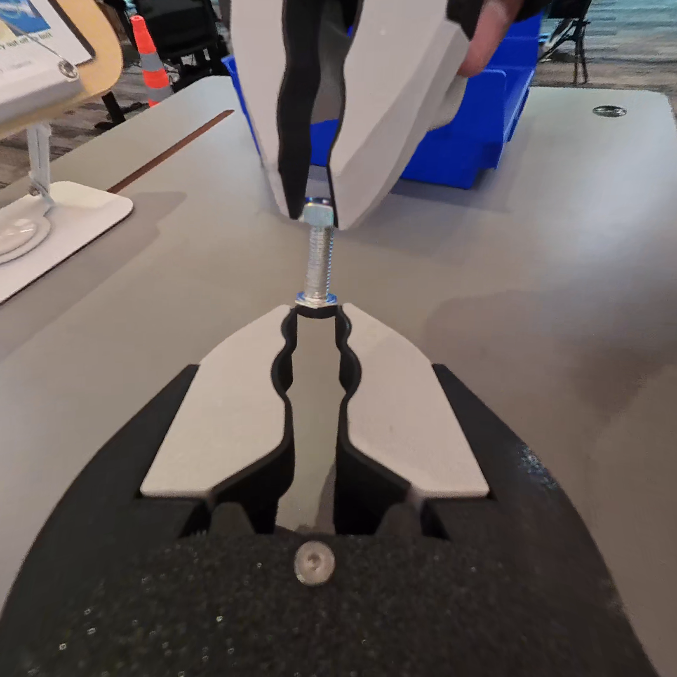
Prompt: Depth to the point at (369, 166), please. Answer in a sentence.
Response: The point at (369, 166) lies at roughly 93 millimeters from the camera.

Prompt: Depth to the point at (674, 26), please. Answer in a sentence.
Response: The point at (674, 26) lies at roughly 2849 millimeters from the camera.

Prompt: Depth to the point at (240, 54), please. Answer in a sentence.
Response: The point at (240, 54) lies at roughly 97 millimeters from the camera.

